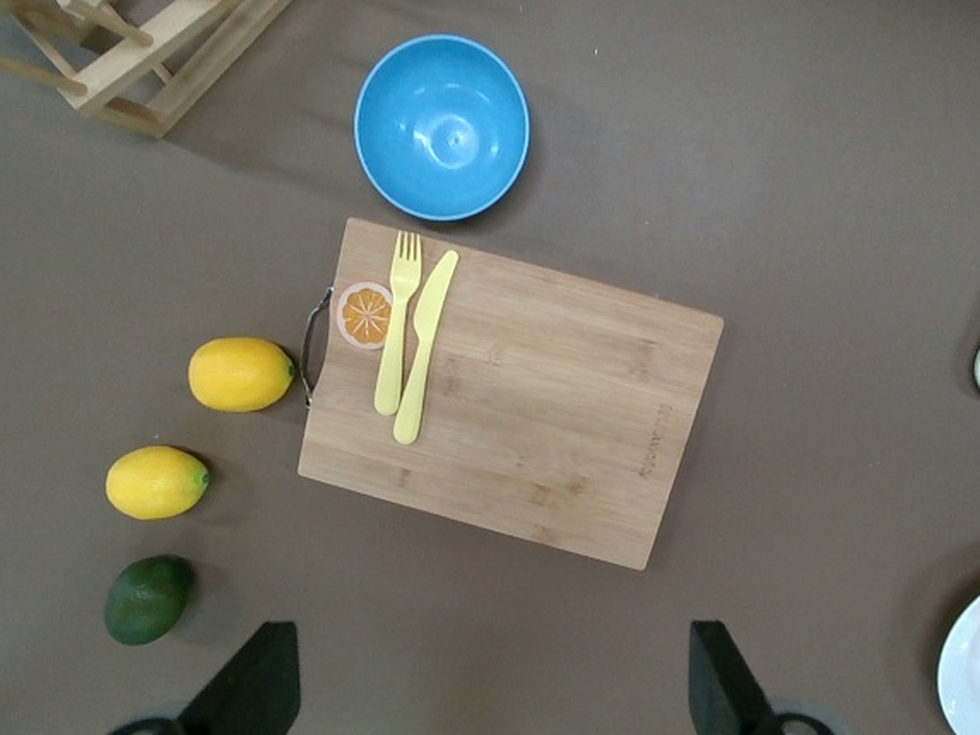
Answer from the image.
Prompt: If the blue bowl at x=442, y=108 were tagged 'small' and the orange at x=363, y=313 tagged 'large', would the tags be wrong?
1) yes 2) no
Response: 1

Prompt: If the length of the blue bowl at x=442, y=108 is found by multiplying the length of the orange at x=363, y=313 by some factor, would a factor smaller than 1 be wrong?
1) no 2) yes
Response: 2

